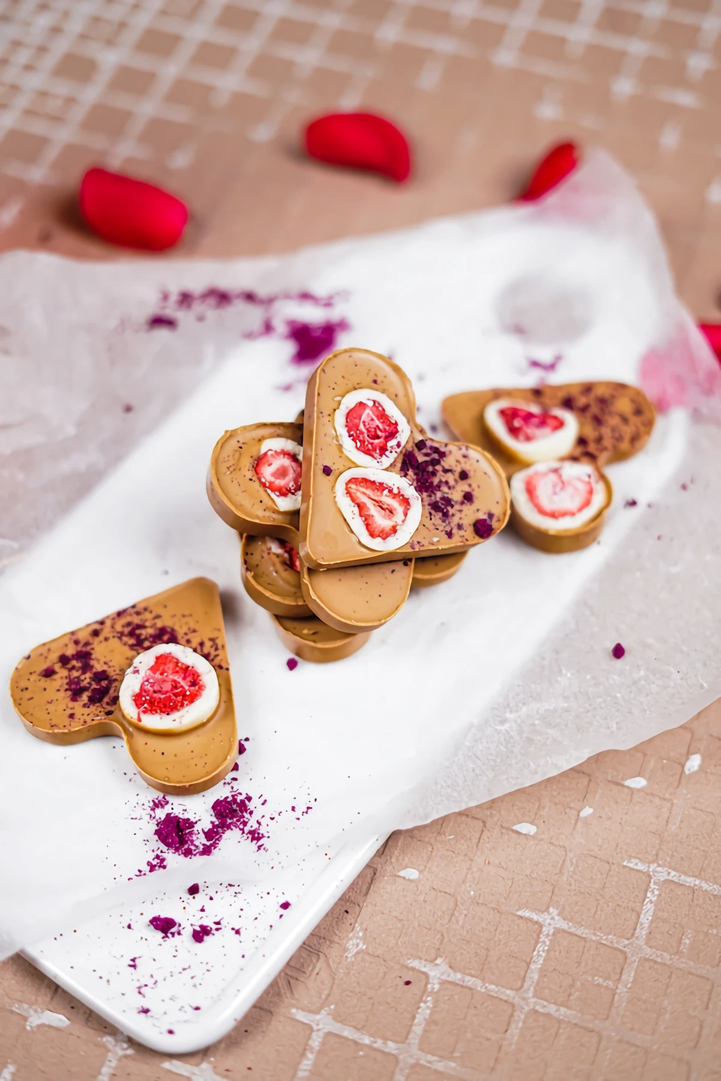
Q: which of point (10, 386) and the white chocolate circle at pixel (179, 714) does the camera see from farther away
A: point (10, 386)
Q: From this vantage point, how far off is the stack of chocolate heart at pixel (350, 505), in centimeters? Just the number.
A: 43.8
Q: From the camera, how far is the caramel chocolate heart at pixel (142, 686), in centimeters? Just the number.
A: 44.1
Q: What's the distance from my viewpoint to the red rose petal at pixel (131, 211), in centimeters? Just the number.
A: 55.2
